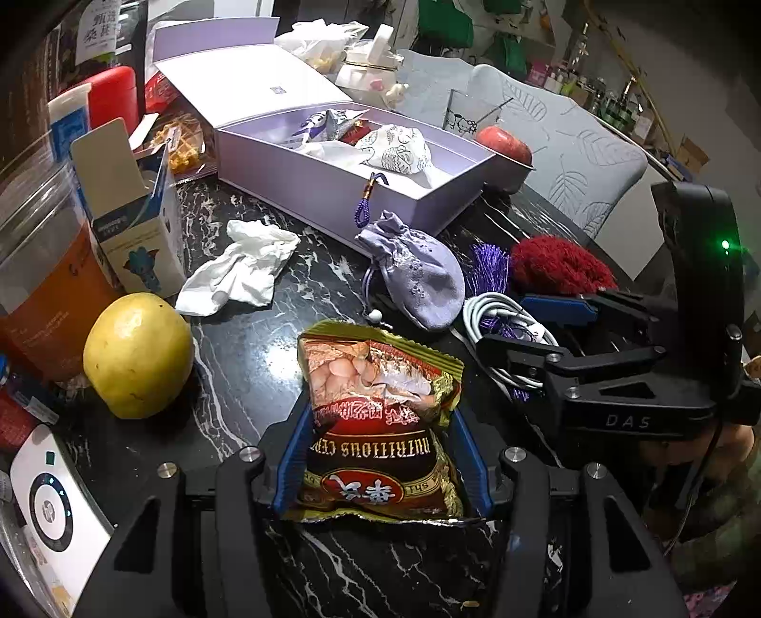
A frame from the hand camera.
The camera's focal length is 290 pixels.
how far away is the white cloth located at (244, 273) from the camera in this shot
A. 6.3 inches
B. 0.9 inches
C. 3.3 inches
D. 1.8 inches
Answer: A.
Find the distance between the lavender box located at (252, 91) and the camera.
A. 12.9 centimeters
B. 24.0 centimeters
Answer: B.
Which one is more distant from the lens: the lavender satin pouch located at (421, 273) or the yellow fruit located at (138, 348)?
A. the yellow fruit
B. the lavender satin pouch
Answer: B.
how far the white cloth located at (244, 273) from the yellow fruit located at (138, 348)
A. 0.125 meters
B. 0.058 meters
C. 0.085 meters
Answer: C.
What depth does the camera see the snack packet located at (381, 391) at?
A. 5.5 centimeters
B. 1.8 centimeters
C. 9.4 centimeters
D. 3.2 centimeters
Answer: C.
